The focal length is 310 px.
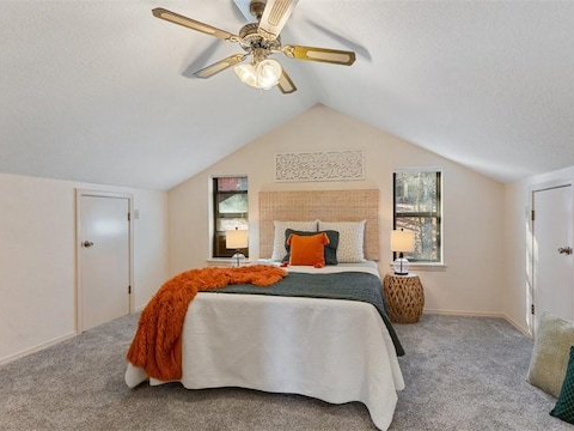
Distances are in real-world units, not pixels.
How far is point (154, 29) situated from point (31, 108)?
1.03 metres

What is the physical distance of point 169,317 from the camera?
2.18m

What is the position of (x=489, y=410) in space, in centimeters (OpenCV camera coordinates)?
(125, 119, 177)

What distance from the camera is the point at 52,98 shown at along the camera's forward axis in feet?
7.72

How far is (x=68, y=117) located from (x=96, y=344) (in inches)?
80.7

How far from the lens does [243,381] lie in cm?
213

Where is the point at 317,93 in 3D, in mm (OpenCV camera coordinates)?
(391, -1473, 3754)

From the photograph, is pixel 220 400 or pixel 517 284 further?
pixel 517 284

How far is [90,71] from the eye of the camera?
2255 millimetres

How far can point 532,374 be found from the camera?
6.46 ft

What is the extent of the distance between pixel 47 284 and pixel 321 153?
3.20 meters

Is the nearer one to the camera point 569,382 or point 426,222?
point 569,382

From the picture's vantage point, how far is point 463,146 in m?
2.90

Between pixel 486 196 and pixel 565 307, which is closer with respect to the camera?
pixel 565 307

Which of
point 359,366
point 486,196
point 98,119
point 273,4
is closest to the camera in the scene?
point 273,4

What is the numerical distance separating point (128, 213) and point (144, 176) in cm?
54

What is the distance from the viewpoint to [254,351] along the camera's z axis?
210 cm

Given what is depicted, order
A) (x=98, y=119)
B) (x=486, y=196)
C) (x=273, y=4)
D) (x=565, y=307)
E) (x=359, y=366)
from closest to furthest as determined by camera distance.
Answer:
(x=273, y=4) → (x=359, y=366) → (x=565, y=307) → (x=98, y=119) → (x=486, y=196)

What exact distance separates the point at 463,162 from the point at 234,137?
2784mm

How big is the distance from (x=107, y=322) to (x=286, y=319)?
9.03 ft

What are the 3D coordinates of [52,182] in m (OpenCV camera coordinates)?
(-2.24, -0.32, 3.29)

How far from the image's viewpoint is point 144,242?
440cm

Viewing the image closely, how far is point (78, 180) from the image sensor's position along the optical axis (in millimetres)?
3506
